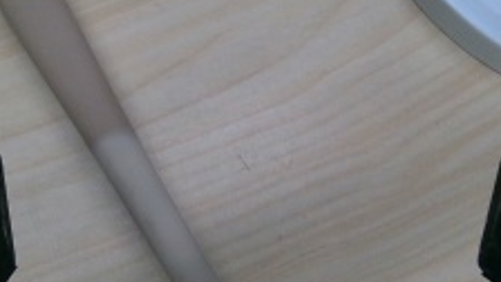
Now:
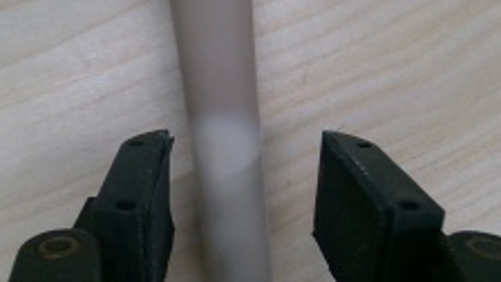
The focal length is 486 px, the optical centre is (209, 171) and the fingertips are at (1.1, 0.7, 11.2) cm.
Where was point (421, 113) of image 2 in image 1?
[377, 187]
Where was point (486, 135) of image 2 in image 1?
[427, 204]
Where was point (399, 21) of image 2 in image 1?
[358, 122]
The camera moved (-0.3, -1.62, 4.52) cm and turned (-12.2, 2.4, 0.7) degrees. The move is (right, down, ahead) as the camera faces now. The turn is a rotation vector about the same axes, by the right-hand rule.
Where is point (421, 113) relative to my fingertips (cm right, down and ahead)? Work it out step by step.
Match in image 1: (377, 187)
Lens distortion: small
Without the rotation = (377, 187) rotated by (12.2, -2.4, -0.7) degrees = (357, 81)
Shift in x = 357 - 421 = -64 px
Pixels from centre = 357 - 209 = 148 px
Depth = (focal length * move right - pixels from centre * move ahead) / shift = (486 * (-0.3) - 148 * 4.52) / (-64) = (-145.8 - 668.96) / (-64) = -814.76 / (-64) = 12.7 cm
Right of the camera = (x - centre x) * depth / focal length = (421 - 209) * 12.7 / 486 = 5.5 cm
Down from the camera = (y - centre y) * depth / focal length = (113 - 171) * 12.7 / 486 = -1.5 cm
From the fingertips = (right, down, depth) - fingertips = (5.5, -1.5, 12.7) - (1.1, 0.7, 11.2) = (4.4, -2.2, 1.5) cm
Would the fingertips close on that exact spot? no
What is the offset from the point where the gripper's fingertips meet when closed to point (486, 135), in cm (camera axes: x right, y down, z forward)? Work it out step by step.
Match in image 1: (427, 204)
Lens distortion: small
Without the rotation = (427, 204) rotated by (12.2, -2.4, -0.7) degrees = (404, 98)
Shift in x = 404 - 486 = -82 px
Pixels from centre = 404 - 209 = 195 px
Depth = (focal length * move right - pixels from centre * move ahead) / shift = (486 * (-0.3) - 195 * 4.52) / (-82) = (-145.8 - 881.4) / (-82) = -1027.2 / (-82) = 12.5 cm
Right of the camera = (x - centre x) * depth / focal length = (486 - 209) * 12.5 / 486 = 7.1 cm
Down from the camera = (y - centre y) * depth / focal length = (135 - 171) * 12.5 / 486 = -0.9 cm
From the fingertips = (right, down, depth) - fingertips = (7.1, -0.9, 12.5) - (1.1, 0.7, 11.2) = (6.0, -1.6, 1.3) cm
Would the fingertips close on that exact spot? no
